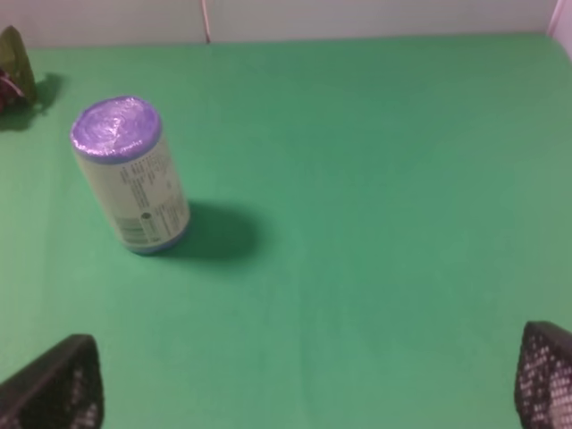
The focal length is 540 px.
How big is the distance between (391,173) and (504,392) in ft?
0.706

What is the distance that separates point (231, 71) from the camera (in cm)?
61.3

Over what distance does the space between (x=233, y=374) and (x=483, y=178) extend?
289 millimetres

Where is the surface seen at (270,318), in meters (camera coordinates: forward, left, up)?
(0.419, 0.014, -0.080)

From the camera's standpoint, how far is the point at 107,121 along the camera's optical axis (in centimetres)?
38.9

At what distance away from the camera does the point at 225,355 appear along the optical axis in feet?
1.316

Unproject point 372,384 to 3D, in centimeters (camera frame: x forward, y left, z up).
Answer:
(38.6, -5.9, -12.0)

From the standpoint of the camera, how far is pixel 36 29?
63.0cm

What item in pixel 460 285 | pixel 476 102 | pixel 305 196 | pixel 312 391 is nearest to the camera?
pixel 312 391

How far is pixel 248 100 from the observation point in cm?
58.2

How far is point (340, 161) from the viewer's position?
20.65 inches

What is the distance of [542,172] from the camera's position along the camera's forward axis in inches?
20.13

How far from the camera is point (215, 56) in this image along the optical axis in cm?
63.1

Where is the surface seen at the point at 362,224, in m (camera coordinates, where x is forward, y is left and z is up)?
(0.475, -0.065, -0.008)

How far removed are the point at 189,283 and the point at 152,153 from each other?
11.4 cm

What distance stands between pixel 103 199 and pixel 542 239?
0.358 m

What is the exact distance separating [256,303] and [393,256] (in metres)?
0.121

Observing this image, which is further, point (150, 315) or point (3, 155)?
point (3, 155)

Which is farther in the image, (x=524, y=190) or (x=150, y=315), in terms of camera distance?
(x=524, y=190)

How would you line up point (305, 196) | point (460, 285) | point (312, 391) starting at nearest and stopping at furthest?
point (312, 391) < point (460, 285) < point (305, 196)

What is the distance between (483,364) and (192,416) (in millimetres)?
209

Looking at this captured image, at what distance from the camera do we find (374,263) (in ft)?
1.476

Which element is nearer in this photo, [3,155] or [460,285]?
[460,285]
